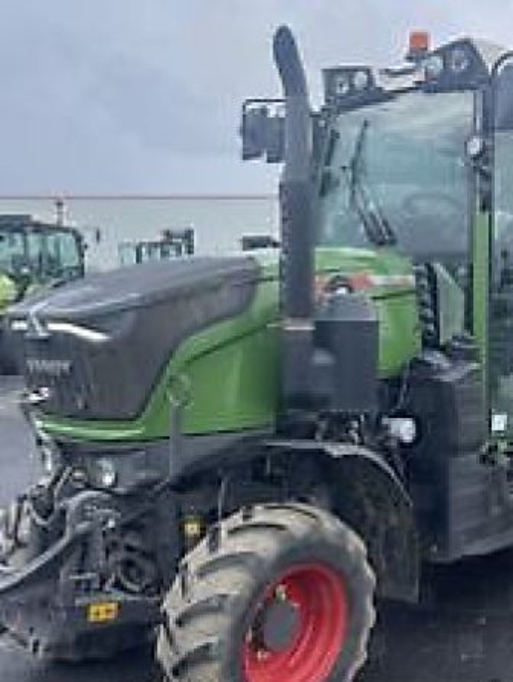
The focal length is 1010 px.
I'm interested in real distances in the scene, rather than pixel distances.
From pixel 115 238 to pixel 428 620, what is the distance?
1749 inches

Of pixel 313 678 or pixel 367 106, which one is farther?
pixel 367 106

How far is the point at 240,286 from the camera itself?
356 centimetres

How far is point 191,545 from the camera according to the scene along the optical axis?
354cm

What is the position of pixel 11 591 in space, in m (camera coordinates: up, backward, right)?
(-0.82, -3.31, -0.80)

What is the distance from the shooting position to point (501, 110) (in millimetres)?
3614

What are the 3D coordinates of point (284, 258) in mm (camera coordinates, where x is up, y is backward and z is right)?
(270, -3351, 94)

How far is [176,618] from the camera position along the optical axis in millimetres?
3075

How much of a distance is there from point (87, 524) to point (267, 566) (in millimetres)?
618

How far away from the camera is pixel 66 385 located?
138 inches

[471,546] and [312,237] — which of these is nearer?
[312,237]

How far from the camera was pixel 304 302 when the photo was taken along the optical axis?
338 centimetres

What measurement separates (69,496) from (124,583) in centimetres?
44

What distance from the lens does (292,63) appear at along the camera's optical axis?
3296mm

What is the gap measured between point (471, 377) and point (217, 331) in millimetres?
1149

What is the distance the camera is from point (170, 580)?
3516mm

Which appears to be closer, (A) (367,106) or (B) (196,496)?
(B) (196,496)

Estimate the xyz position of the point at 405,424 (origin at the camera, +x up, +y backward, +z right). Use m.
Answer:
(-0.33, -3.94, 0.59)

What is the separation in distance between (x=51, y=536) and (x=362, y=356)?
1321 mm

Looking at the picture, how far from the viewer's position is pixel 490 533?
13.7ft

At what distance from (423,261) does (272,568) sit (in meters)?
1.63
